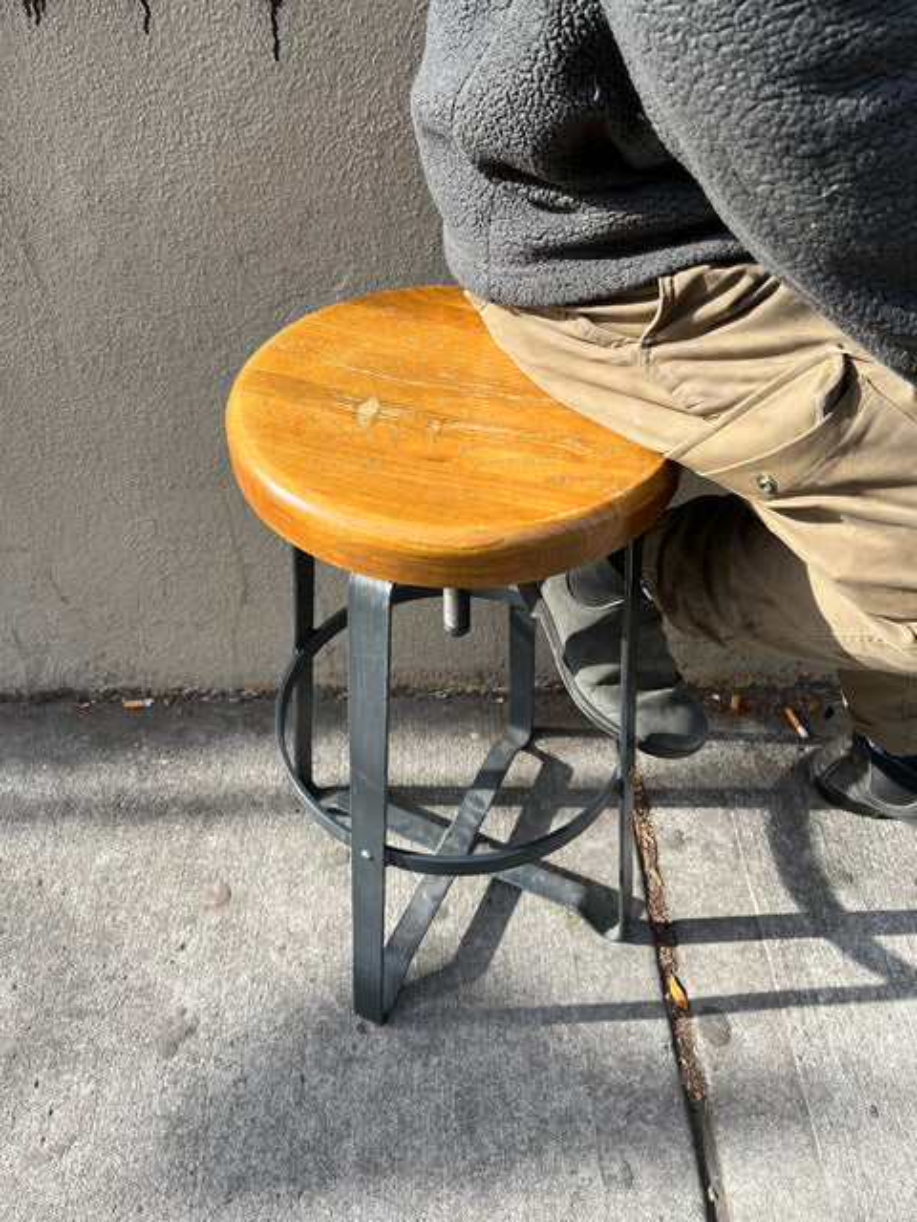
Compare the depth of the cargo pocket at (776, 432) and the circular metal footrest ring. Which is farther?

the circular metal footrest ring

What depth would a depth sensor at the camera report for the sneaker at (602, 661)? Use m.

1.53 m

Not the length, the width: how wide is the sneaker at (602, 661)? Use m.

0.12 m

